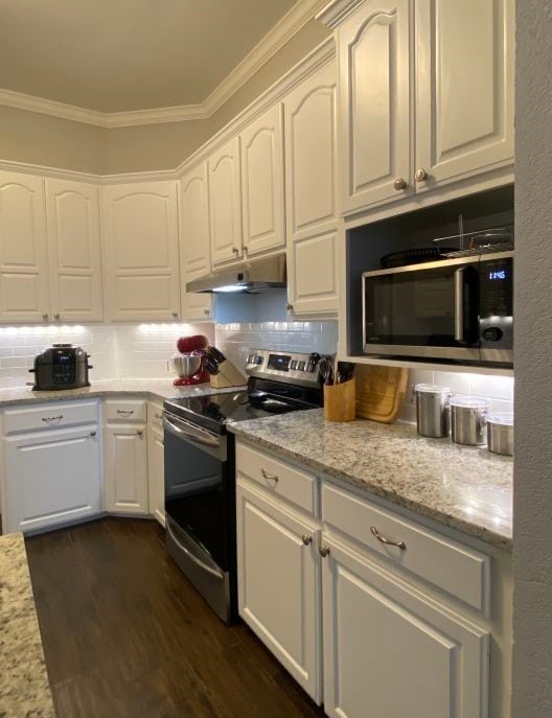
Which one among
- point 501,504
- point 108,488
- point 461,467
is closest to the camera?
point 501,504

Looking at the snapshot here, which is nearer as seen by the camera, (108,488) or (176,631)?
(176,631)

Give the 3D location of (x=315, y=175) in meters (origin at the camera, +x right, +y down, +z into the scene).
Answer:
(0.17, -0.78, 1.82)

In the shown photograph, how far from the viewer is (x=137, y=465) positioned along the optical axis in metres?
2.99

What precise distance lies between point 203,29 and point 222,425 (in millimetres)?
2362

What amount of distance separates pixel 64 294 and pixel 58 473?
129 centimetres

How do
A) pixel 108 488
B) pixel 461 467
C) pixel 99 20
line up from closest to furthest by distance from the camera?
pixel 461 467
pixel 99 20
pixel 108 488

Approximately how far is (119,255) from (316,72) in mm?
2047

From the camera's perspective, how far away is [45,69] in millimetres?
2861

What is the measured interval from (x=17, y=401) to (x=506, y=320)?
2.78 meters

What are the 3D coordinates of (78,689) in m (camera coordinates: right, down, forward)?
(-0.76, 1.27, 1.68)

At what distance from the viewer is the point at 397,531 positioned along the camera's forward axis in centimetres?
114

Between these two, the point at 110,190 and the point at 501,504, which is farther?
the point at 110,190

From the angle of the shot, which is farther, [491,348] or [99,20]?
[99,20]

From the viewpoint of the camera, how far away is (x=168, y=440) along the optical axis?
247 centimetres

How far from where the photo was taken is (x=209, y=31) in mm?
2553

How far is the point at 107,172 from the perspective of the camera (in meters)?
3.55

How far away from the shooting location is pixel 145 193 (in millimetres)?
3189

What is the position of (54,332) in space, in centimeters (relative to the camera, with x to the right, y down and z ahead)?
(-175, -21, 339)

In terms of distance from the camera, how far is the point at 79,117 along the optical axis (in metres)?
3.41

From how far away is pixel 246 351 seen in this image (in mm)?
3030

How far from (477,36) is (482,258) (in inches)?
22.8

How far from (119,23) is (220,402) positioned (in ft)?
7.45
